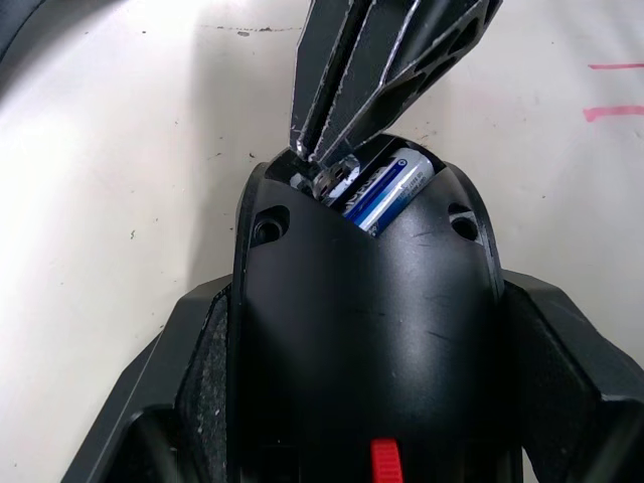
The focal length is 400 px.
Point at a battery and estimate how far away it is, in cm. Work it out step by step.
Location: (396, 181)
Edge pixels: (372, 175), (406, 207)
Size in the image = sqrt((406 - 372)^2 + (207 - 175)^2) = 47 px
Real size ≈ 1.0 cm
Depth = focal length * real size / size in the image = 400 * 1.0 / 47 = 8.5 cm
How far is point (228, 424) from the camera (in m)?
0.072
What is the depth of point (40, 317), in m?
0.104
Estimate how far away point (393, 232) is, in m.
0.084
